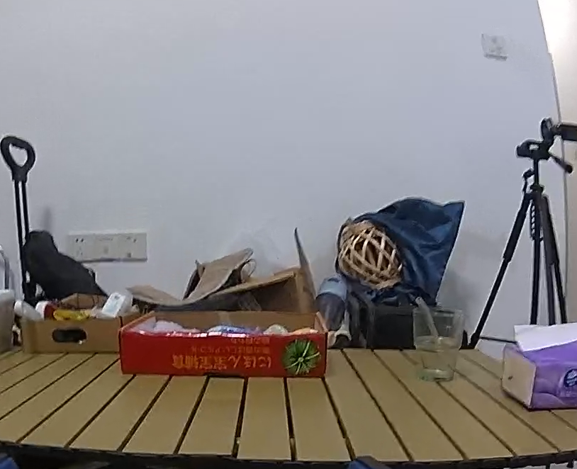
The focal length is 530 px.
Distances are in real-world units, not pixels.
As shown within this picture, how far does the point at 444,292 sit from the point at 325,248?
0.405 meters

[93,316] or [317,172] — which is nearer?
[93,316]

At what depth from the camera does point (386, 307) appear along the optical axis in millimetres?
1302

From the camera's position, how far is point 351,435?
1.812 ft

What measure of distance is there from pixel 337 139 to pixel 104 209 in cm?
74.8

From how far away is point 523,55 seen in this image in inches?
65.65

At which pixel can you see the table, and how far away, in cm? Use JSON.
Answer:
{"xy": [254, 412], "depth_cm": 62.7}

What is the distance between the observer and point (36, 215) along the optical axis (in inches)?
61.29

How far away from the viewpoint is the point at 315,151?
5.280 feet

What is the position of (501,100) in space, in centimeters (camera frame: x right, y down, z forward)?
(72.8, -47.1, 165.5)

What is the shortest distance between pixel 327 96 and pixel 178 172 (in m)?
0.518

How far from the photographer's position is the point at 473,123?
1.644 metres

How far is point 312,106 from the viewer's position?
5.296 ft

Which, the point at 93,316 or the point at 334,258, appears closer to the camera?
the point at 93,316

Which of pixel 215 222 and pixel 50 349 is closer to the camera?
pixel 50 349

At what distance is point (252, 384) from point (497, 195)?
3.973ft

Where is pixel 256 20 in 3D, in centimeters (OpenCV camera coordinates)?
(-7.4, -69.3, 161.2)

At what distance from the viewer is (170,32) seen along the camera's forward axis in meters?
1.594
